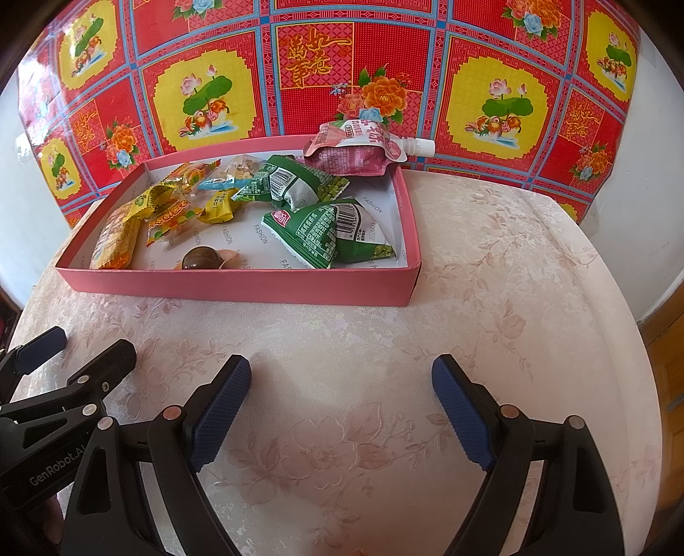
**Estimate the distance from the camera to the surface at [401, 272]. Report lengths in mm.**
116

**How long would a straight line from the surface at [472, 86] to the surface at [402, 430] be? Report lengths in mm.**
272

**Length of the straight line joining the surface at [272, 146] and the surface at [298, 186]? Report lengths in mm.**
107

**does the surface at [402, 430] sit closer to the lens than the surface at [472, 86] does
Return a boolean.**
true

**Which has the larger distance to the camera, the surface at [298, 186] or the surface at [272, 146]?**
surface at [272, 146]

**What's the z-distance of the surface at [461, 131] from the camera? Report lengths in mm.**
209

**What's the camera depth reading for the surface at [184, 423]? Report lengths in mm.**
62

